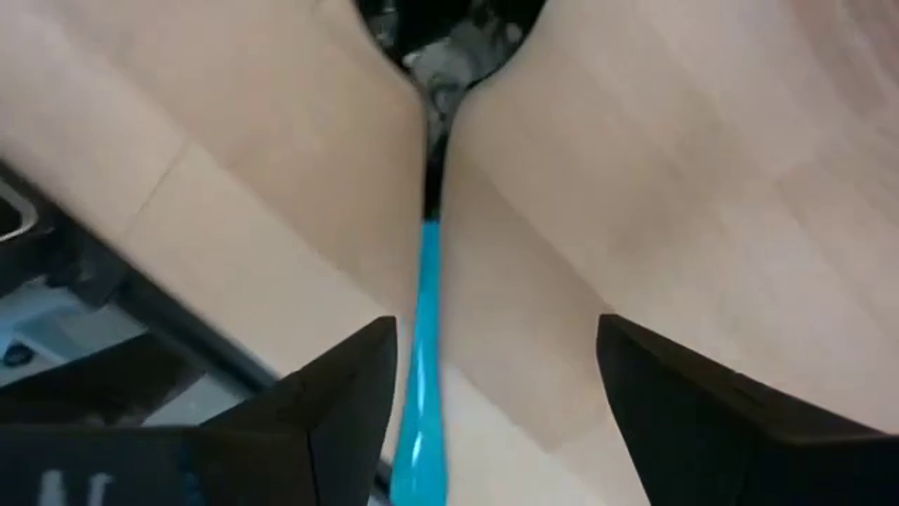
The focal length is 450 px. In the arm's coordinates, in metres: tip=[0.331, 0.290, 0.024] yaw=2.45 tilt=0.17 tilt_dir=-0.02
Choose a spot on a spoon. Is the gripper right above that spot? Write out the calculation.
Spoon: at (426, 267)
Where the gripper would land: (496, 308)
Gap right in the picture ≈ -0.018 m
Gap up in the picture ≈ 0.012 m
Picture right, in the arm's axes = (cos(yaw), sin(yaw)) = (cos(2.45), sin(2.45)) = (-0.770, 0.638)
Picture up, in the arm's axes = (-sin(yaw), cos(yaw)) = (-0.638, -0.770)
Move = gap right * picture right + gap up * picture up = -0.018 * (-0.770, 0.638) + 0.012 * (-0.638, -0.770) = (0.006, -0.021) m
New position = tip + move = (0.331, 0.290) + (0.006, -0.021) = (0.337, 0.269) m
Distance to move = sqrt(0.006^2 + (-0.021)^2) = 0.022 m
Lined up (within 0.02 m)? 0.022 >= 0.02, so no
